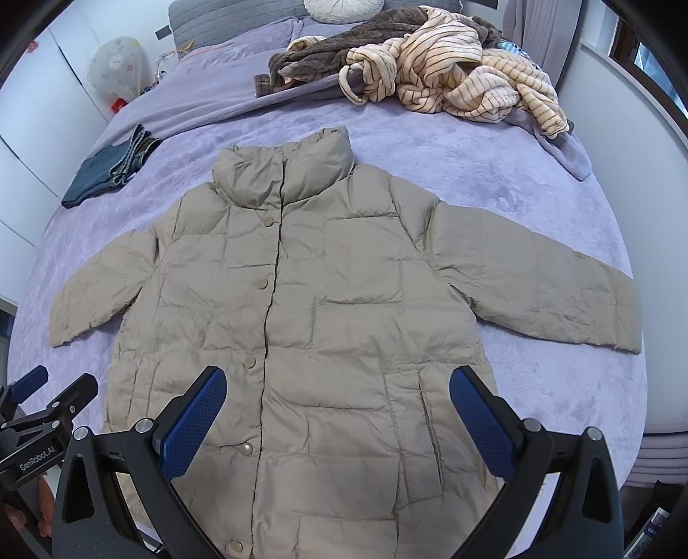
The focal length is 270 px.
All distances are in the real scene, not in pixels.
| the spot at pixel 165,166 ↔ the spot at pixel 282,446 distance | 0.63 m. |
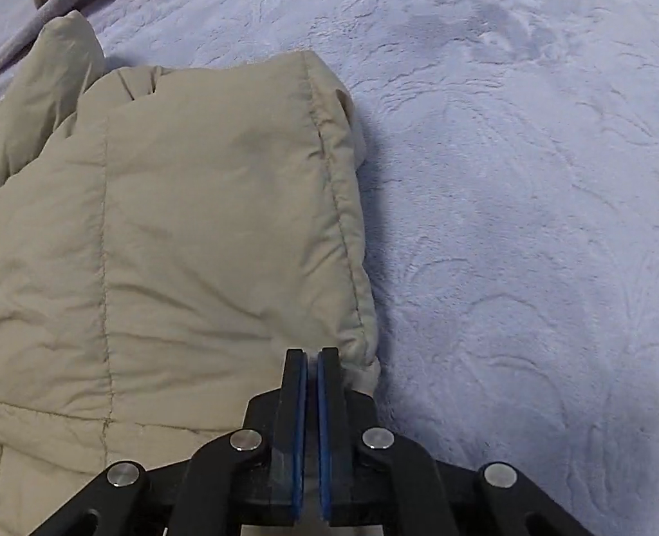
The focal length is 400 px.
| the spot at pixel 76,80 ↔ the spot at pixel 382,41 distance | 0.20 m. |
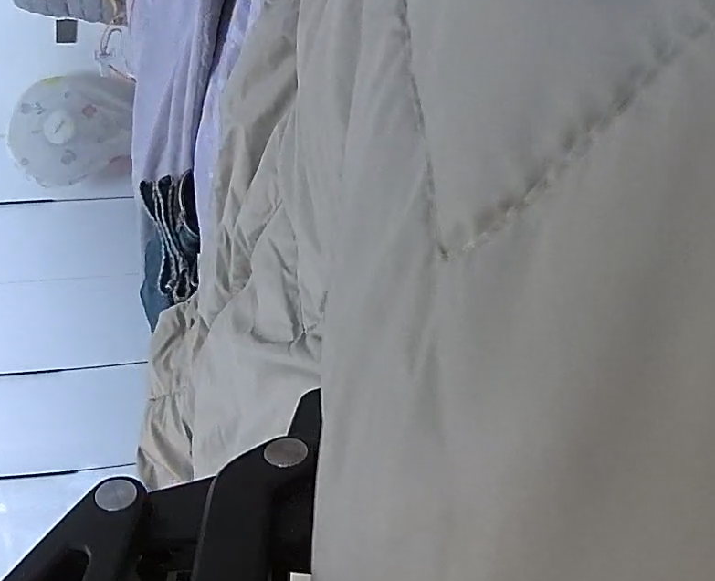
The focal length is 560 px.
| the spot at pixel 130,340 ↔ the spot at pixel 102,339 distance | 0.11 m. |
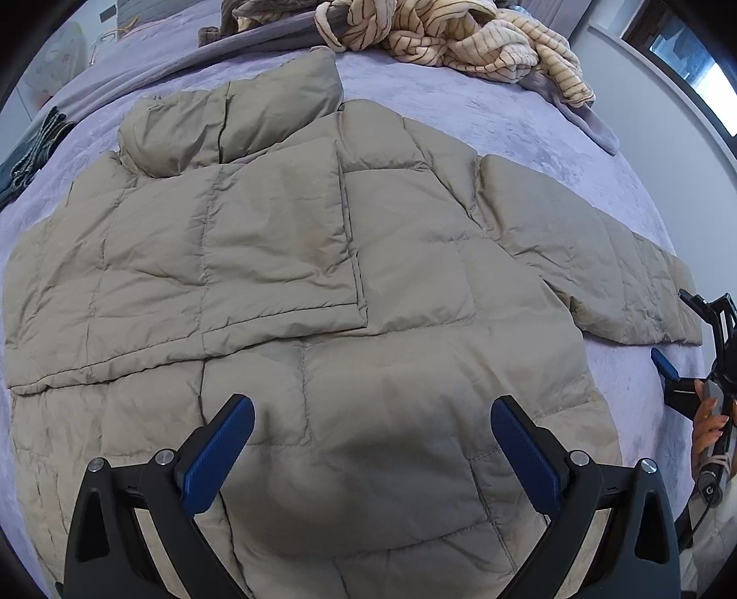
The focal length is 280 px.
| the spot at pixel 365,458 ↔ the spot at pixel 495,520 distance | 0.09 m. |
